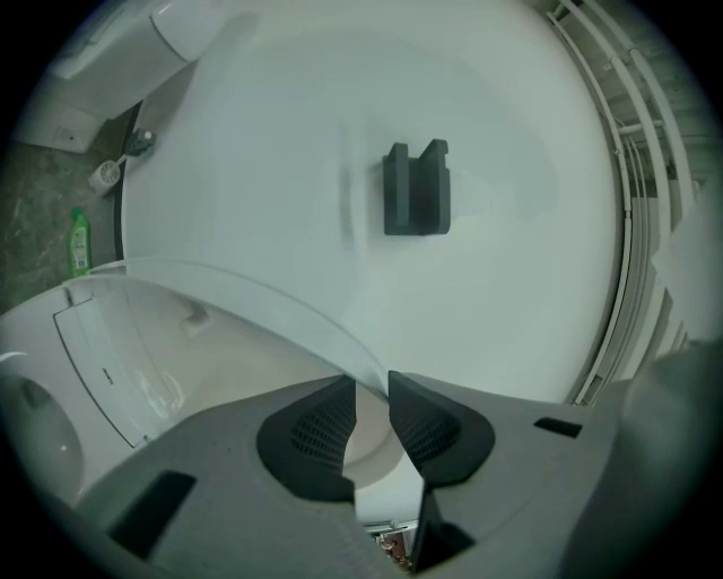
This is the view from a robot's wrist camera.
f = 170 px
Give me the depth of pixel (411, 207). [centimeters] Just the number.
28.0

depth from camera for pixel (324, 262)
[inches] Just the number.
13.6

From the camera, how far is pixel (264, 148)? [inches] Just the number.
10.5

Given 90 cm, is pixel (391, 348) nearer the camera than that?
yes

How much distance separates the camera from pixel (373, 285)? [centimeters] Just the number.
36.6

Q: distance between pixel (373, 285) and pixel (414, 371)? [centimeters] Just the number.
27.3

